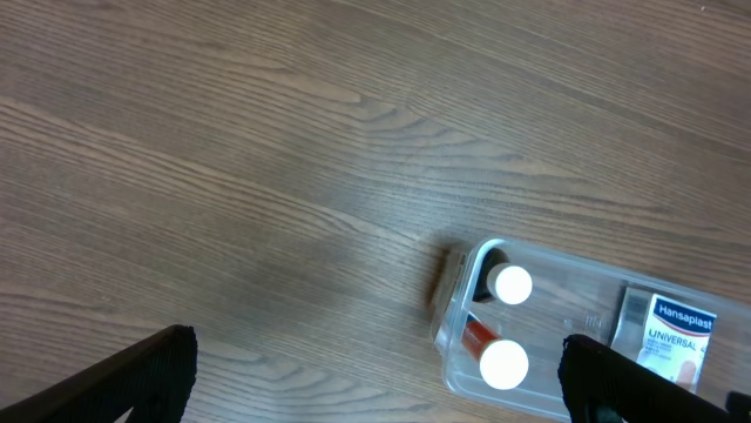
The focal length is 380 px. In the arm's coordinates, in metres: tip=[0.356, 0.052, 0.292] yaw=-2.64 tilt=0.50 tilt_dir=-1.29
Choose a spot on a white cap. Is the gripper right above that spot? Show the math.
White cap: pixel (509, 280)
Going straight down, the gripper lands at: (340, 255)
Gap right in the image ~ 0.126 m
Gap up in the image ~ -0.009 m
Image right, in the arm's axes = (cos(yaw), sin(yaw)) = (cos(-2.64), sin(-2.64)) = (-0.877, -0.481)
Image up, in the arm's axes = (-sin(yaw), cos(yaw)) = (0.481, -0.877)
Move = gap right * image right + gap up * image up = 0.126 * (-0.877, -0.481) + (-0.009) * (0.481, -0.877) = (-0.115, -0.053) m
Target = tip + move = (0.356, 0.052) + (-0.115, -0.053) = (0.241, -0.001) m
Length of the move = sqrt((-0.115)**2 + (-0.053)**2) = 0.127 m
Lined up (within 0.02 m)? 0.127 >= 0.02, so no
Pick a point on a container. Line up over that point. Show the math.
Container: pixel (572, 304)
Going straight down, the gripper lands at: (340, 255)
Gap right in the image ~ 0.255 m
Gap up in the image ~ -0.053 m
Image right, in the arm's axes = (cos(yaw), sin(yaw)) = (cos(-2.64), sin(-2.64)) = (-0.877, -0.481)
Image up, in the arm's axes = (-sin(yaw), cos(yaw)) = (0.481, -0.877)
Move = gap right * image right + gap up * image up = 0.255 * (-0.877, -0.481) + (-0.053) * (0.481, -0.877) = (-0.249, -0.076) m
Target = tip + move = (0.356, 0.052) + (-0.249, -0.076) = (0.107, -0.024) m
Length of the move = sqrt((-0.249)**2 + (-0.076)**2) = 0.260 m
Already lined up (within 0.02 m)? 0.260 >= 0.02, so no
